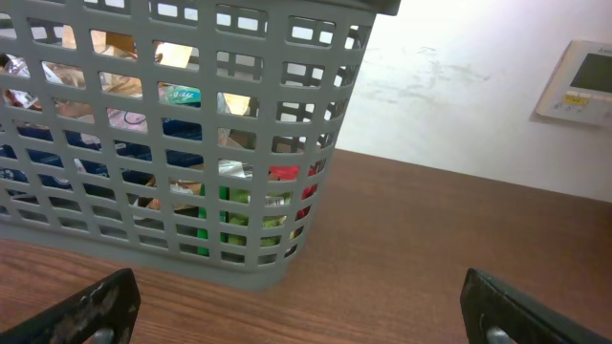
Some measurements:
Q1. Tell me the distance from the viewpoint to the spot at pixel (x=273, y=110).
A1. Close to 19.1cm.

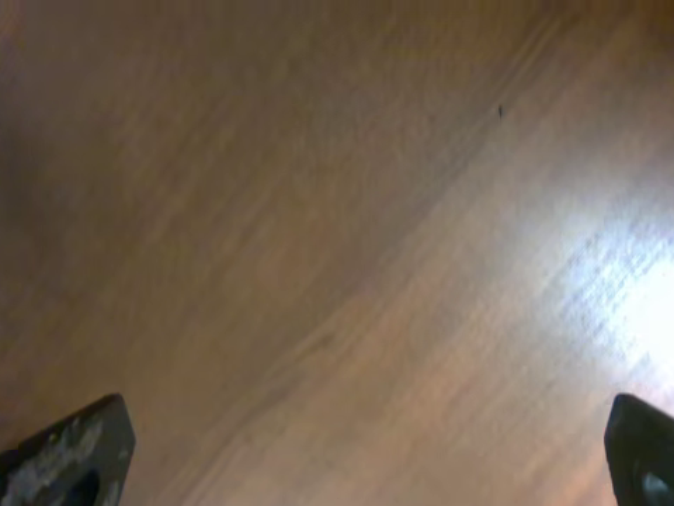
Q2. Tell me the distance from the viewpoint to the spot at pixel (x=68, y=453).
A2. Close to 7.8cm.

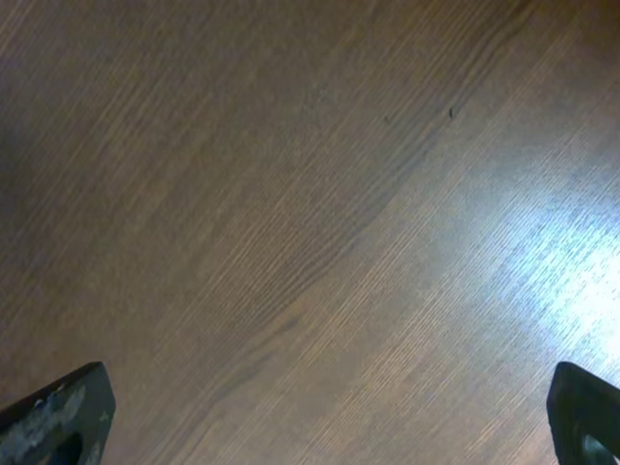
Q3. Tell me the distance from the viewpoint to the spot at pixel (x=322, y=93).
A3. Close to 29.9cm.

